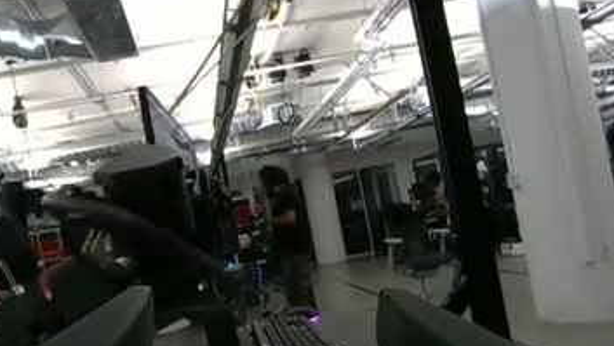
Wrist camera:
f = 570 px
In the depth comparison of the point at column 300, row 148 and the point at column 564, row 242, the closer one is the point at column 564, row 242.
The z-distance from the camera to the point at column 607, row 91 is six hundred ten centimetres.
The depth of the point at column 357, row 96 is five hundred ninety-five centimetres.
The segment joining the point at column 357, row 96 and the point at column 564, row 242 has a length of two hundred seventy-three centimetres.
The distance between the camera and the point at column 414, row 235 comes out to five hundred seventy-four centimetres.
